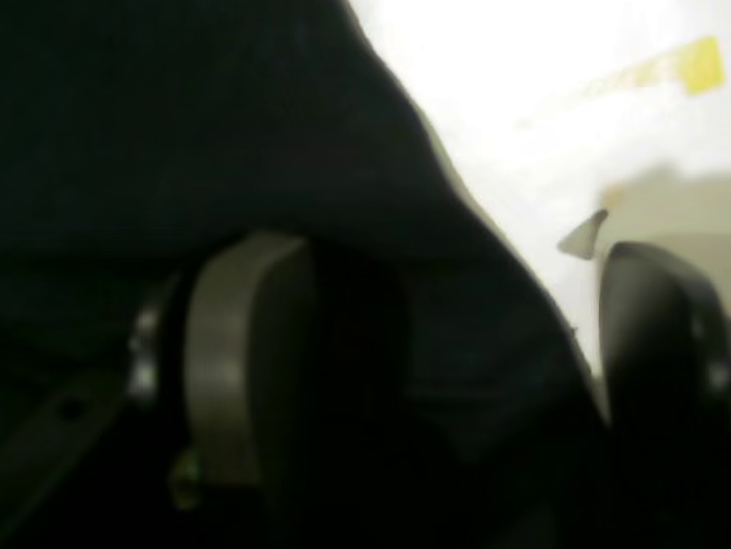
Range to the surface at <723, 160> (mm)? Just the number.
104
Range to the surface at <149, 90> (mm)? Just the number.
113
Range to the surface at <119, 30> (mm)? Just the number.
112
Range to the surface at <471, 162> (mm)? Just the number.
110
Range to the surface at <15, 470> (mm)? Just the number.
74
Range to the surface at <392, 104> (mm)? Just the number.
107
